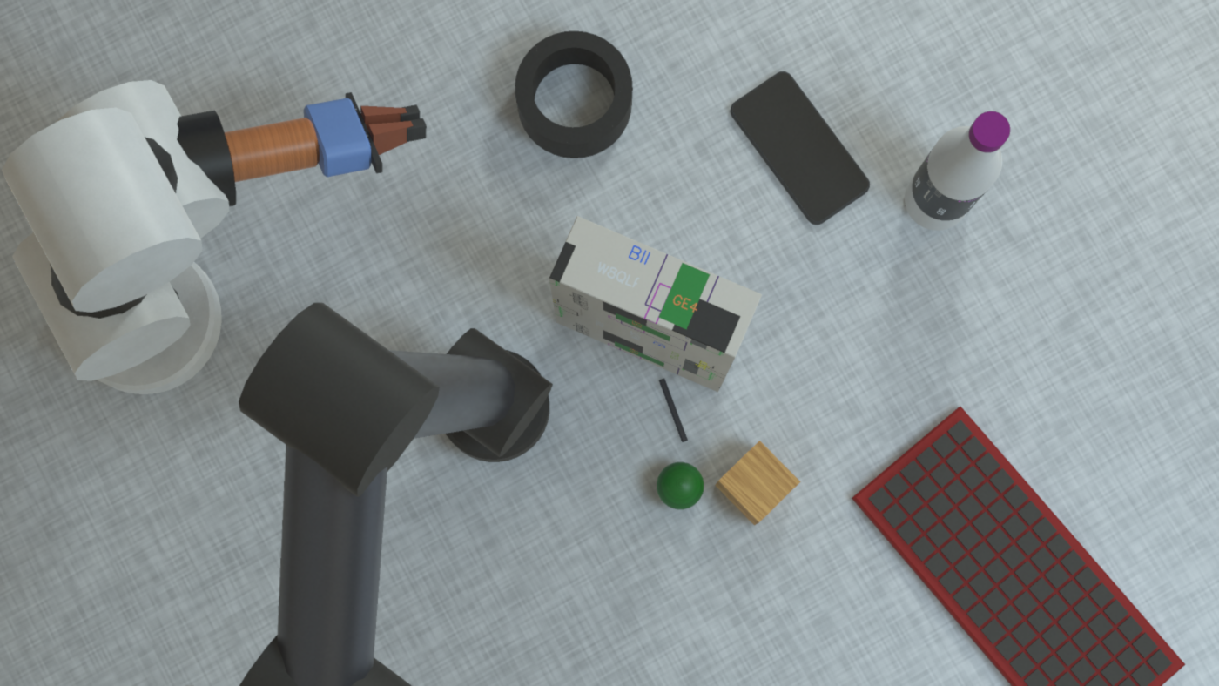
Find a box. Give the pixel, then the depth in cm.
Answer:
(650,304), 136.4 cm

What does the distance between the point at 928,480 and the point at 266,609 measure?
606mm

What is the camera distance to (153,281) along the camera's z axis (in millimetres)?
1292

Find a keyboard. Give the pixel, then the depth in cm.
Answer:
[1010,566], 152.4 cm

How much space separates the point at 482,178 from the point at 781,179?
0.279m

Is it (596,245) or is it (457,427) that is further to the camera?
(596,245)

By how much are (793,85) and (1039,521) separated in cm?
46.0

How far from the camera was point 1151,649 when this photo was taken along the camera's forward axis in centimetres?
151.2

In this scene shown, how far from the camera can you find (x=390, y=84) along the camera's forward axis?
1612mm

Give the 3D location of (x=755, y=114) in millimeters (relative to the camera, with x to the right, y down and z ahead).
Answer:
(137, -214, 1599)

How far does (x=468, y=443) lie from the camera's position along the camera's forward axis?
1.522 metres

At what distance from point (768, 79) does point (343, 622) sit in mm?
797

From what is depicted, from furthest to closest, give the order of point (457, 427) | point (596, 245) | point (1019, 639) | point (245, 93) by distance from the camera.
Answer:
point (245, 93)
point (1019, 639)
point (596, 245)
point (457, 427)

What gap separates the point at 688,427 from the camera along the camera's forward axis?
5.118ft

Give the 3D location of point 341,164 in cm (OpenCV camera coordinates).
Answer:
(-22.4, -14.9, 142.4)

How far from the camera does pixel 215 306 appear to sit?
1550 millimetres

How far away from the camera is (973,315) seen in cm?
157.7

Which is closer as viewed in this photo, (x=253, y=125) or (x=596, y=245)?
(x=596, y=245)

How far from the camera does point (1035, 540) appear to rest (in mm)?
1527
